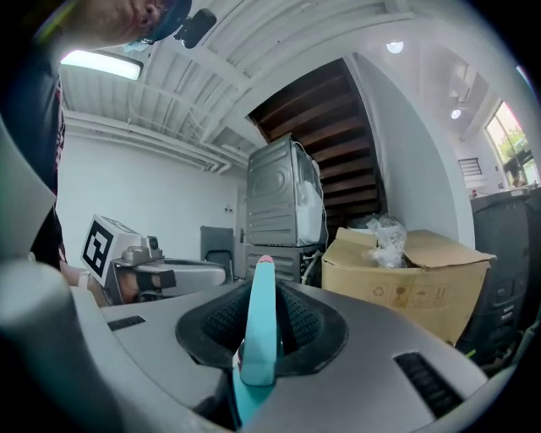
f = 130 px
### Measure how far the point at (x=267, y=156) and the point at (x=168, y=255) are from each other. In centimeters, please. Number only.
206.0

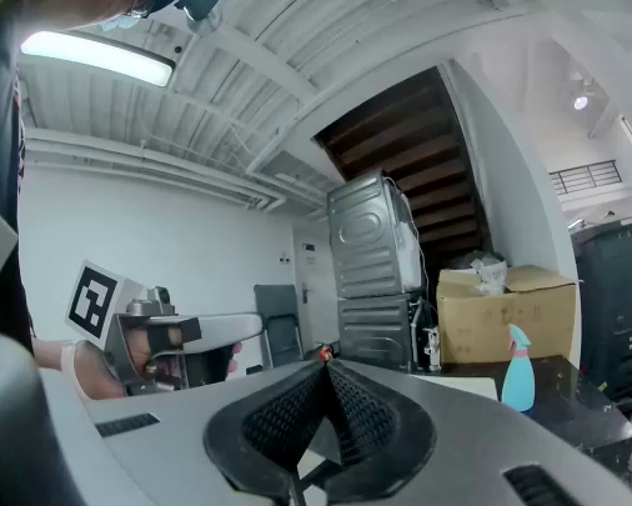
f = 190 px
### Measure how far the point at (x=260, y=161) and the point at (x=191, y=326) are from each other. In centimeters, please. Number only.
202.7

